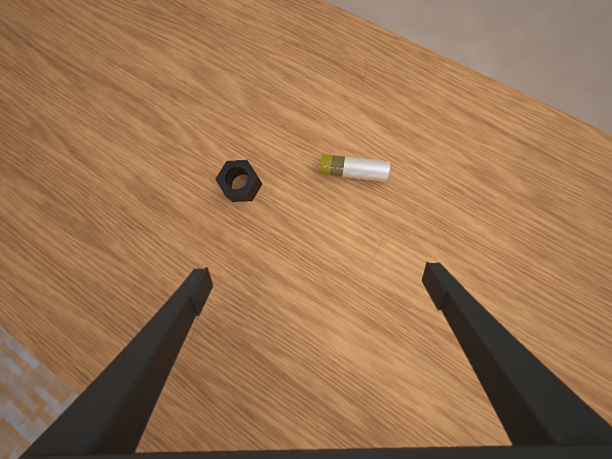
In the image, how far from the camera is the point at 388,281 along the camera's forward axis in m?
0.248

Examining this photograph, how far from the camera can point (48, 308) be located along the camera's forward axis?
0.273 m

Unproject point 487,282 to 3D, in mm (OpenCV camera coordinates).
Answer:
(177, 52, 240)

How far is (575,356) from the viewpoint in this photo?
222 millimetres

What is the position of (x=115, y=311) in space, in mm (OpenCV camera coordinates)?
(-198, 86, 266)

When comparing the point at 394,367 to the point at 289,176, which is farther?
the point at 289,176

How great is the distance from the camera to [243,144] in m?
0.291

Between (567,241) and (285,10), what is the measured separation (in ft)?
1.346

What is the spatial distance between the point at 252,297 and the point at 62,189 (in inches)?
10.14

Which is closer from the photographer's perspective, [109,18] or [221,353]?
[221,353]

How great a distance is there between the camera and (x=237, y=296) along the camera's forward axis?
0.847 ft

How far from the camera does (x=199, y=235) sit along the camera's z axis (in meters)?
0.274

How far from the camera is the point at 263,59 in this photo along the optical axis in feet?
1.019

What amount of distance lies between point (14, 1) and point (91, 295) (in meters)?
0.429

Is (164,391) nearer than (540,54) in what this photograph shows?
Yes

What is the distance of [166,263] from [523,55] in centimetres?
77.9

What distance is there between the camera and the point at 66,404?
106.1 cm
